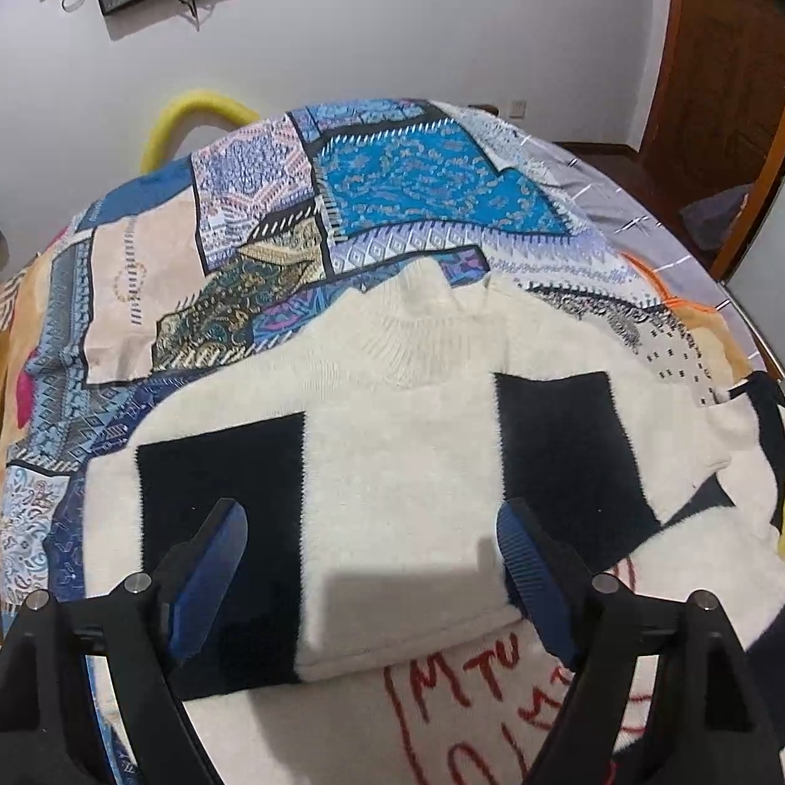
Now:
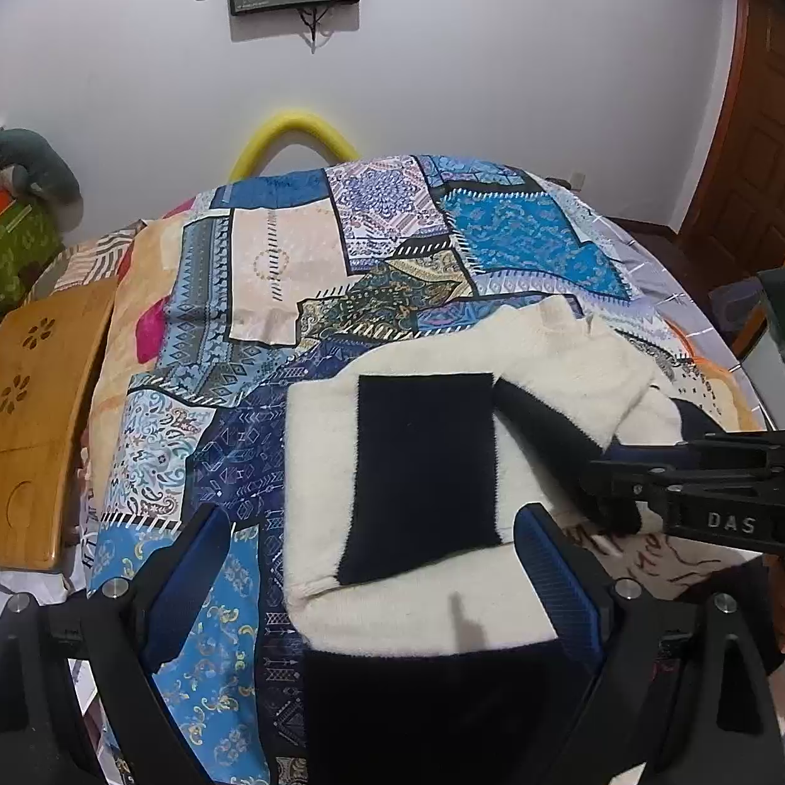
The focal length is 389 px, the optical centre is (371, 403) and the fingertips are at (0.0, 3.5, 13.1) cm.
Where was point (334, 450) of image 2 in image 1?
[122, 549]
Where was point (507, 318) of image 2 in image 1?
[346, 311]
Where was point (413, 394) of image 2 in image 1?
[198, 462]
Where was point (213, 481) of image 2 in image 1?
[67, 563]
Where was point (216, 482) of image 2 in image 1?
[70, 564]
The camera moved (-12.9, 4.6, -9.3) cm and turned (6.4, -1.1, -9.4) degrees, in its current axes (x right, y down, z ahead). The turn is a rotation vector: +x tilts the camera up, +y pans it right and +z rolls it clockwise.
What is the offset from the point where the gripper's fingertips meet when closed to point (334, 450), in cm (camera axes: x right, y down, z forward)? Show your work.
Same point in image 1: (122, 549)
Lens distortion: too large to triangulate
Depth ≈ 26.6 cm
Right of the camera = (x − centre x) × depth / focal length = (334 − 371) × 26.6 / 389 = -2.5 cm
Down from the camera = (y − centre y) × depth / focal length = (450 − 403) × 26.6 / 389 = 3.2 cm
Offset = (right, down, depth) − fingertips = (-2.5, 3.2, 26.6) − (0.0, 3.5, 13.1) = (-2.5, -0.3, 13.5) cm
If I closed now, would that point be between the fingertips? no
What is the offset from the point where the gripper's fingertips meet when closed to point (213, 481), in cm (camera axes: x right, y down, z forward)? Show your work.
Same point in image 1: (67, 563)
Lens distortion: too large to triangulate
Depth ≈ 30.8 cm
Right of the camera ≈ -13.6 cm
Down from the camera ≈ 6.6 cm
Offset = (right, down, depth) − fingertips = (-13.6, 6.6, 30.8) − (0.0, 3.5, 13.1) = (-13.6, 3.1, 17.7) cm
If I closed now, would that point be between the fingertips? no
